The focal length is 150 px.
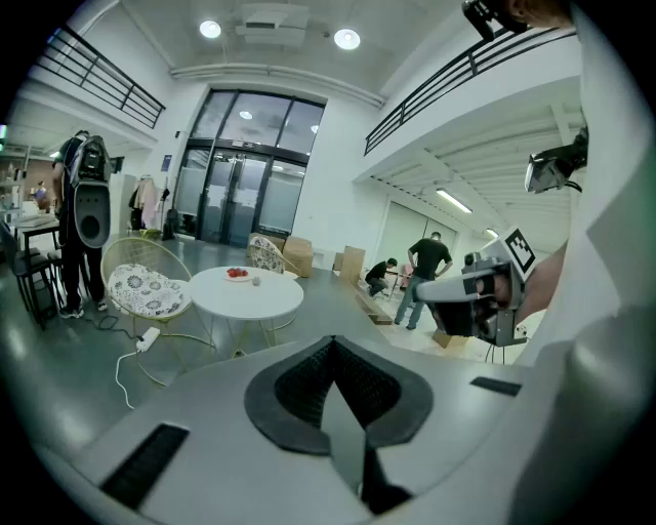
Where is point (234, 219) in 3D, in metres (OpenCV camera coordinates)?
(-2.515, -1.097, 3.611)

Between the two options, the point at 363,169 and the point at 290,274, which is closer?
the point at 290,274

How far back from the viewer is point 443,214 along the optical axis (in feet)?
15.27

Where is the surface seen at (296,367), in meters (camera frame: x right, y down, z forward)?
(-0.017, 0.053, 0.068)

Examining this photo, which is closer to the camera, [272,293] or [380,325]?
[272,293]

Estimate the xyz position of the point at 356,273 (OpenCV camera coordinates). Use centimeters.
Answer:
(70.4, 31.4, 416.1)

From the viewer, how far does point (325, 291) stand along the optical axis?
2.59m

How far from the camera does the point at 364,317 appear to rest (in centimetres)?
205.4

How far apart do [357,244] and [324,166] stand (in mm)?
2198

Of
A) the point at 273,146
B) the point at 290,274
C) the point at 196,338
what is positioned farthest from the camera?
the point at 273,146

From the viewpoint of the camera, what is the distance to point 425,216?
181.50 inches

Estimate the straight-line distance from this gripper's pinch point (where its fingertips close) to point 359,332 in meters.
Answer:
1.74

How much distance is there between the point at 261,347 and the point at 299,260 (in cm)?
189.0

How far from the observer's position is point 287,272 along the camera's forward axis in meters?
1.50

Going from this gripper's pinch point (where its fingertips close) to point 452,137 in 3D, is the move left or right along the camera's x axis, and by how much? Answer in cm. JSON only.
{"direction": "right", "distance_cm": 147.7}

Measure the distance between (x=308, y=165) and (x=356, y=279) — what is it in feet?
10.49

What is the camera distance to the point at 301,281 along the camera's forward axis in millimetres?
2731

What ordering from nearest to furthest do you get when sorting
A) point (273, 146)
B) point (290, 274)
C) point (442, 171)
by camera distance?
point (290, 274) → point (442, 171) → point (273, 146)

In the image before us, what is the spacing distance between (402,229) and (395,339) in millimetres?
3542

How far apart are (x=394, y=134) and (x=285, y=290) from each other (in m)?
3.00

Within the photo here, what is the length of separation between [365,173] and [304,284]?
2.78 m

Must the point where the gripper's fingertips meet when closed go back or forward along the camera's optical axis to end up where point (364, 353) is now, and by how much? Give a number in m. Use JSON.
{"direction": "back", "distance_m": 0.028}

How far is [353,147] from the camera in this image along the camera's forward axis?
346.5cm

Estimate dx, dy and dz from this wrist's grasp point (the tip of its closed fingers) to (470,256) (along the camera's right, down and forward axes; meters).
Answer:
(0.215, -0.061, 0.086)

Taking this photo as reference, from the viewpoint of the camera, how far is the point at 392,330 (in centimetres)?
230.3

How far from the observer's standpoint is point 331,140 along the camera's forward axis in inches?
131.58

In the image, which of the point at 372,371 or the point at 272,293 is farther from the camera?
the point at 272,293
